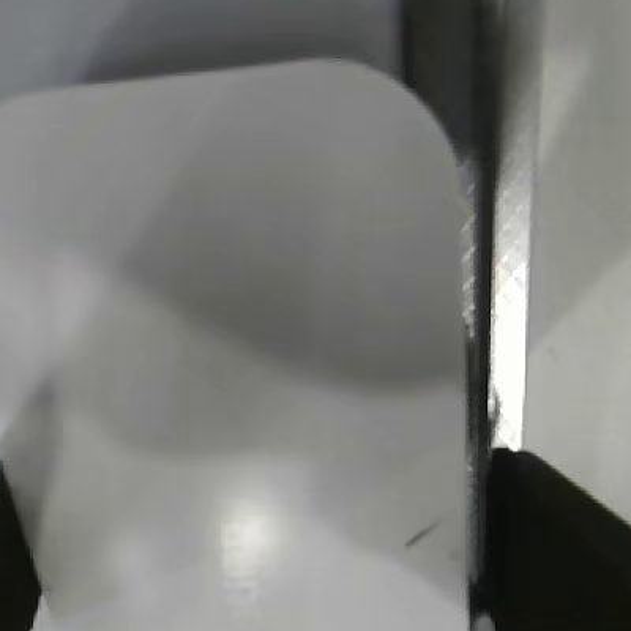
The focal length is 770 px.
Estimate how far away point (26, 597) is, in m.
0.111
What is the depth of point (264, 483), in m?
0.098
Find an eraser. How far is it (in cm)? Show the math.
Pixel: (235, 434)
Opposite edges: (29, 403), (464, 403)
Size in pixels = 464 − 29 = 435 px
Real size ≈ 5.3 cm
Distance from the camera = focal length × real size / size in pixels = 770 × 5.3 / 435 = 9.4 cm
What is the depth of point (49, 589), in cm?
11.0
